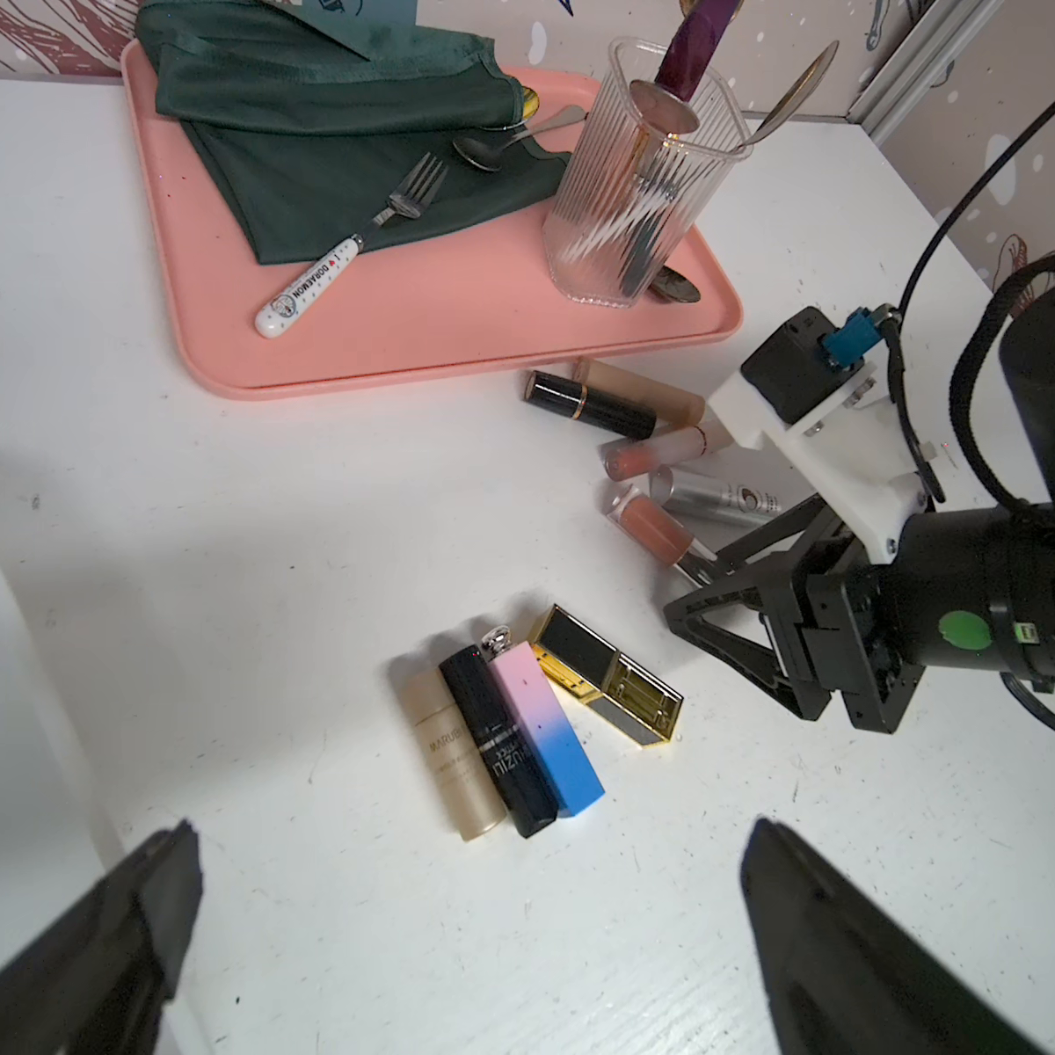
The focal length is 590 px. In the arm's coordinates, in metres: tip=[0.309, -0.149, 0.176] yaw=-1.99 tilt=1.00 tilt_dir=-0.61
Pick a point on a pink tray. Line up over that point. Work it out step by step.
Pink tray: pixel (381, 331)
Spot straight below the gripper: (354, 860)
Gap right in the image ≈ -0.009 m (as if seen from straight overhead; perspective puts the point's pixel right of the landing spot)
Gap up in the image ≈ 0.252 m
Image right, in the arm's axes = (cos(yaw), sin(yaw)) = (cos(-1.99), sin(-1.99)) = (-0.407, -0.913)
Image up, in the arm's axes = (-sin(yaw), cos(yaw)) = (0.913, -0.407)
Move = gap right × image right + gap up × image up = -0.009 × (-0.407, -0.913) + 0.252 × (0.913, -0.407) = (0.234, -0.094) m
New position = tip + move = (0.309, -0.149) + (0.234, -0.094) = (0.543, -0.243) m
Length of the move = √(0.234² + (-0.094)²) = 0.252 m
Already lined up (within 0.02 m)? 0.252 ≥ 0.02, so no
